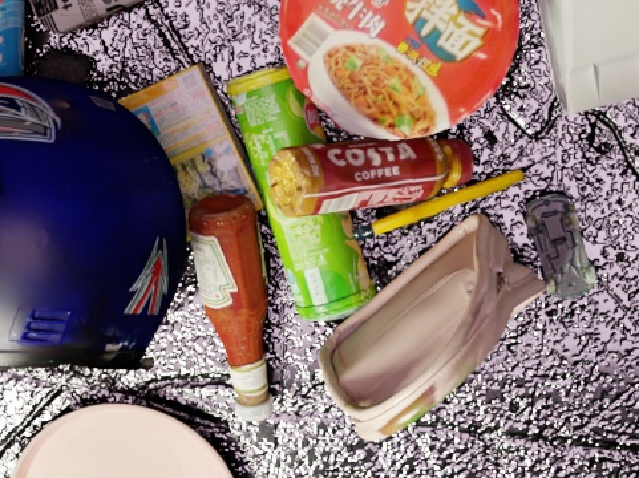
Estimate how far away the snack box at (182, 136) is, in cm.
107.8
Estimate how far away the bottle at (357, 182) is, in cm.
99.7
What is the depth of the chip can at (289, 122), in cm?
104.2
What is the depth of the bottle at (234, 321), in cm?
105.9
